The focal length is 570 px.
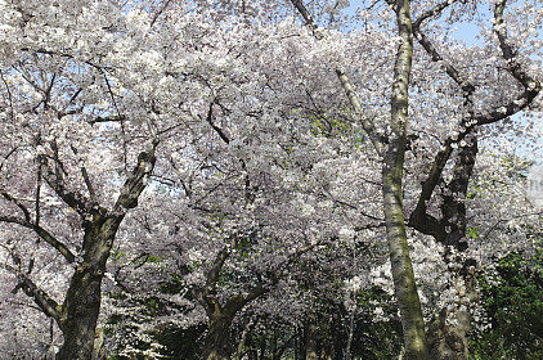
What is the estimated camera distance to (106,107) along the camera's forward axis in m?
13.2

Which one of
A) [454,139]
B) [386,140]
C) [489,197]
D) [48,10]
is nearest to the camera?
[48,10]

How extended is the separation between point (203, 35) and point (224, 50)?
95.9 inches

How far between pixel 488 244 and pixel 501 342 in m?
11.7

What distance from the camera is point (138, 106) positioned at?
11.4 meters

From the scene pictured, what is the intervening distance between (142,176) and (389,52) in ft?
24.5

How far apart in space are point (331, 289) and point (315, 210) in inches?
335

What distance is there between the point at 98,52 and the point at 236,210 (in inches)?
367

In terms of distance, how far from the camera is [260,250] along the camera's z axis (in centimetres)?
1878

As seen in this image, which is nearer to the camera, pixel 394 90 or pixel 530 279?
pixel 394 90

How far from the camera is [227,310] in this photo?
1872 centimetres

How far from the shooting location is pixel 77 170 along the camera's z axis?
48.7ft

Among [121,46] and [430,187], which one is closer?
[121,46]

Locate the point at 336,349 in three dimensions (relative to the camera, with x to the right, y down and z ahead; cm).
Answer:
(411, 1063, 3553)

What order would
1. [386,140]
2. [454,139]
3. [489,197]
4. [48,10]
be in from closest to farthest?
[48,10]
[386,140]
[454,139]
[489,197]

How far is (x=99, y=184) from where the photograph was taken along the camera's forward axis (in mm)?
14676

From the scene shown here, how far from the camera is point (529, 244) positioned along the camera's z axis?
23.5 m

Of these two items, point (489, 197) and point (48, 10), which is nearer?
point (48, 10)

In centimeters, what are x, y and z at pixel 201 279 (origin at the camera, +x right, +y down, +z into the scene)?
(-244, 350, 2010)

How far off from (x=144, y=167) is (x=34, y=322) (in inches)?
721

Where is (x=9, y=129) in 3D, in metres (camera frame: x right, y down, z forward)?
(-5.20, -1.01, 11.61)

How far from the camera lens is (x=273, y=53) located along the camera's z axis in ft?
53.1

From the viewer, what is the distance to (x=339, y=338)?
35222 millimetres
